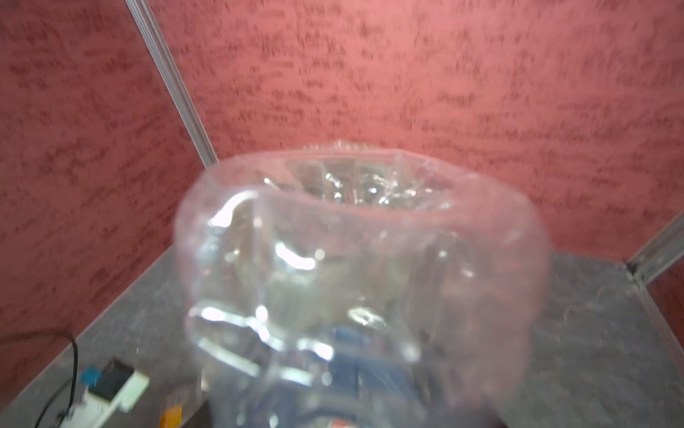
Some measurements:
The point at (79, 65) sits 0.509m from the camera.
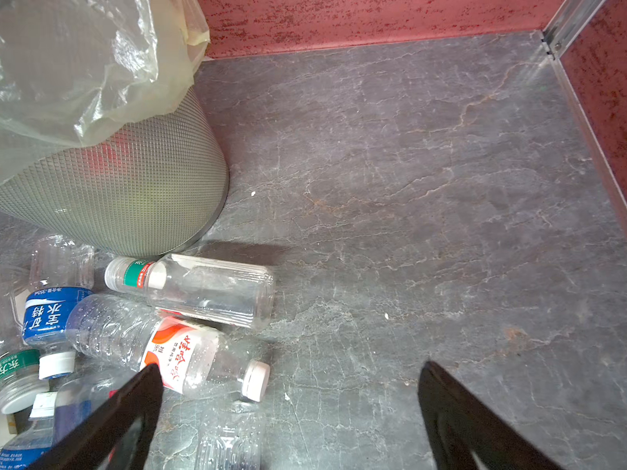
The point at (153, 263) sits 0.303m from the camera.
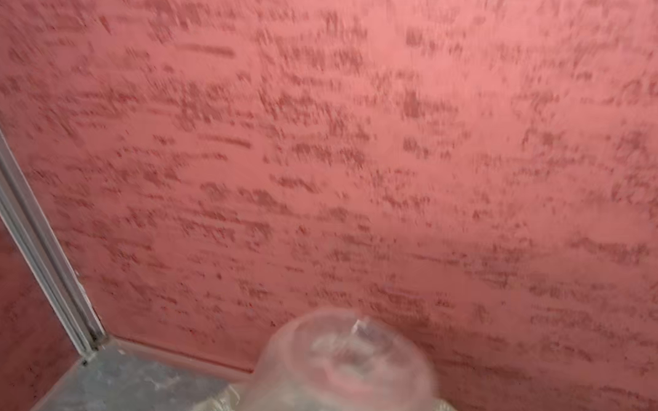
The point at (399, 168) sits 0.390m from the camera.
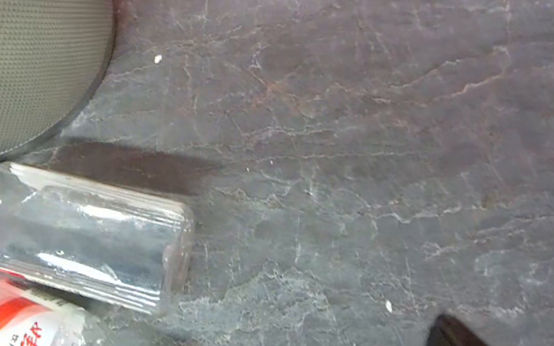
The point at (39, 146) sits 0.347m from the camera.
